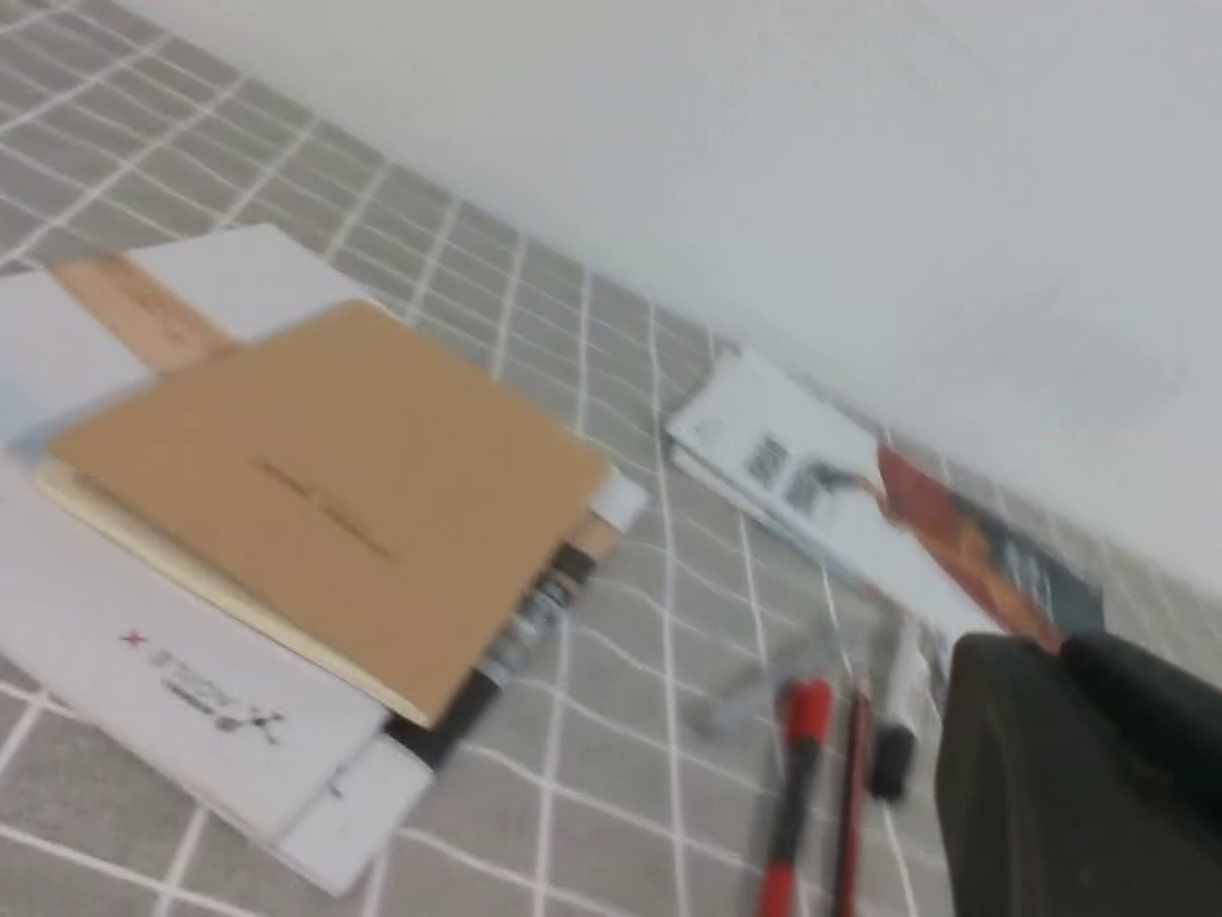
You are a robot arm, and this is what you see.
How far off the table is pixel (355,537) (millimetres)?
16mm
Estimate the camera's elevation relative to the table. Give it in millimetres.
242mm
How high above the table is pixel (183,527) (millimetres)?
18mm
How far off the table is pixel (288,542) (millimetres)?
17mm
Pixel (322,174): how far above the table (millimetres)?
0mm
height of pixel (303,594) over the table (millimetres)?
16mm
